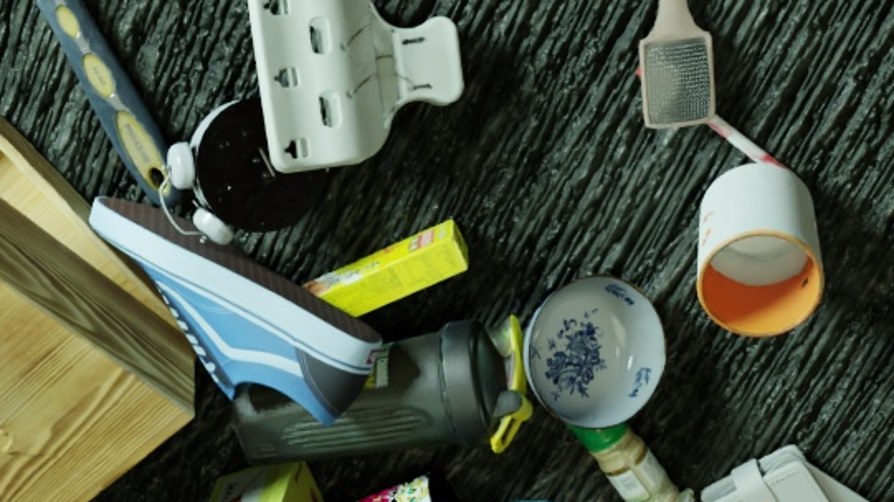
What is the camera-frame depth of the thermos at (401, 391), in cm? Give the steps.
Edges: (232, 404), (522, 383)
Actual span across the view ≈ 21.9 cm
Span in the image = sqrt((522 - 232)^2 + (404 - 383)^2) = 291 px
Focal length ≈ 1520 px
Distance = focal length * actual span / span in the image = 1520 * 21.9 / 291 = 114.4 cm
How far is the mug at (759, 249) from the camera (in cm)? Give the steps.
Edges: (759, 162), (759, 337)
Actual span across the view ≈ 12.2 cm
Span in the image = 337 - 162 = 175 px
Distance = focal length * actual span / span in the image = 1520 * 12.2 / 175 = 106.0 cm
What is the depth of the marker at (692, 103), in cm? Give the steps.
Edges: (642, 119), (784, 166)
Actual span across the view ≈ 10.5 cm
Span in the image = sqrt((784 - 642)^2 + (166 - 119)^2) = 150 px
Distance = focal length * actual span / span in the image = 1520 * 10.5 / 150 = 106.4 cm
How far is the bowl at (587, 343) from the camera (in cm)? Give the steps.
Edges: (595, 276), (595, 429)
Actual span across the view ≈ 11.3 cm
Span in the image = 429 - 276 = 153 px
Distance = focal length * actual span / span in the image = 1520 * 11.3 / 153 = 112.3 cm
